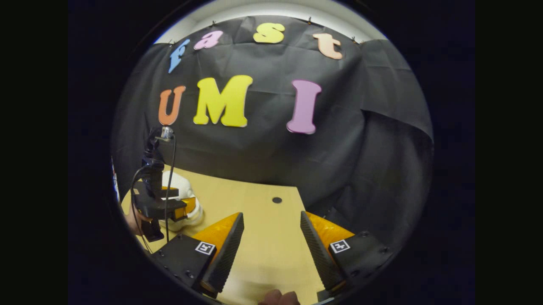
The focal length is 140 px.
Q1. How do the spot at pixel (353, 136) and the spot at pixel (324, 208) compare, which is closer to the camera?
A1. The spot at pixel (353, 136), I think.

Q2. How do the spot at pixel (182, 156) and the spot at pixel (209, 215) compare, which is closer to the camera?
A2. The spot at pixel (209, 215), I think.

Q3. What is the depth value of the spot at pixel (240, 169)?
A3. Maybe 84.9 centimetres.

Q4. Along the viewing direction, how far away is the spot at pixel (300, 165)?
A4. About 83.5 centimetres.

